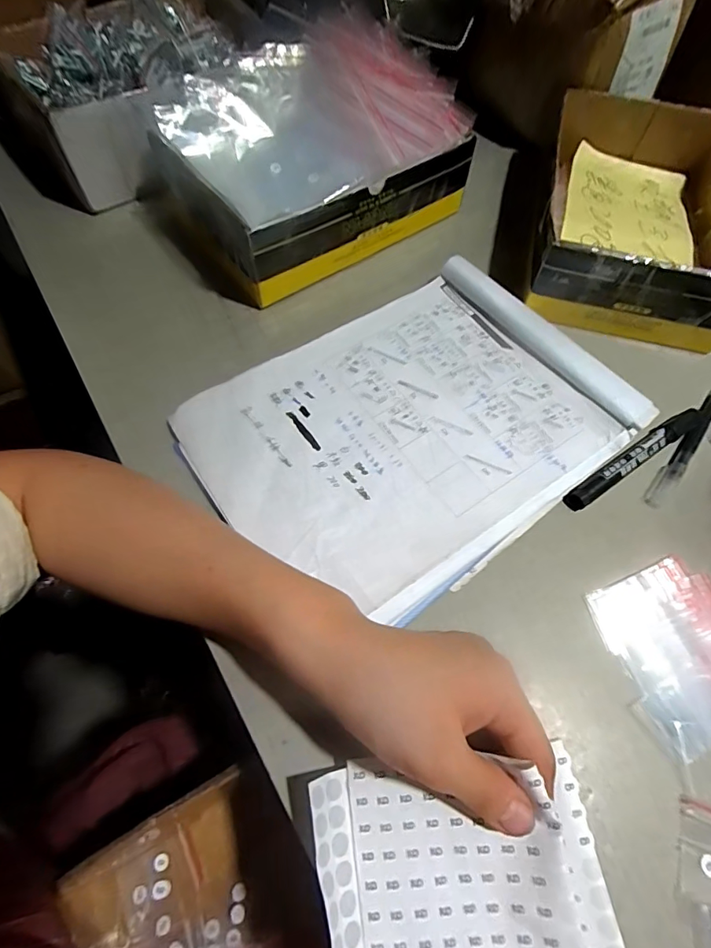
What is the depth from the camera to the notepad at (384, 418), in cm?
35.9
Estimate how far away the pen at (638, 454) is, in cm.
36.2
